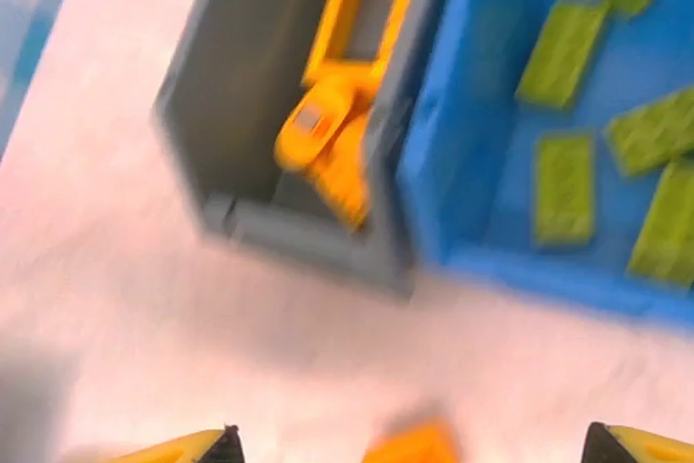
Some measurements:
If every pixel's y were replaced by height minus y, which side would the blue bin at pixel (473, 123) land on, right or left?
Right
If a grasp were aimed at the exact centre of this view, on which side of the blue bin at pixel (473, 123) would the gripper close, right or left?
Left
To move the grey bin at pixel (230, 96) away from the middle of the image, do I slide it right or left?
Left
